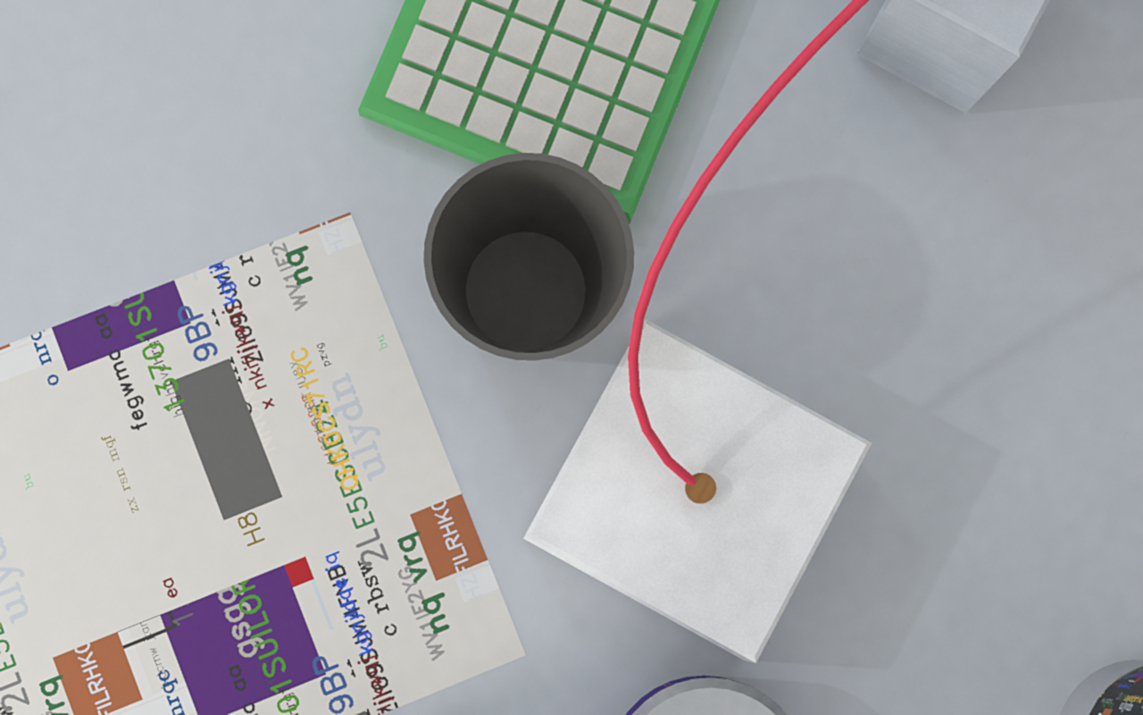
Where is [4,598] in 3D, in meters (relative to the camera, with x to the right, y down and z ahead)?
(-0.244, 0.104, 0.845)

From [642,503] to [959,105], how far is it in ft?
0.77

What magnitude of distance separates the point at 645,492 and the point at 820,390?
0.342ft

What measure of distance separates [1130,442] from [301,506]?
0.37 meters

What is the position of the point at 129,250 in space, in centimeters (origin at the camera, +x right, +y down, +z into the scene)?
(-19.5, -4.7, 86.6)

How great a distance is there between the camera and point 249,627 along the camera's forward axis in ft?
2.78

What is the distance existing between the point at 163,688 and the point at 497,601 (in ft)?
0.49

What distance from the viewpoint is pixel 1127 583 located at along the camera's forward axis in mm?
865

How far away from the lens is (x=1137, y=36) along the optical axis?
89.6 centimetres

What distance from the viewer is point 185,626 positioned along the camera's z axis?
0.85 meters

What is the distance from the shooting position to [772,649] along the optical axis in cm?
85.5

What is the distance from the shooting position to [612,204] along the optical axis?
784mm

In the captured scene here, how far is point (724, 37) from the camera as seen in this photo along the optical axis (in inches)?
34.99

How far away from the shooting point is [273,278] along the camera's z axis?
0.87 m

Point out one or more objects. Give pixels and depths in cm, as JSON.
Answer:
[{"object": "cup", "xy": [529, 256], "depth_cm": 86.9}]
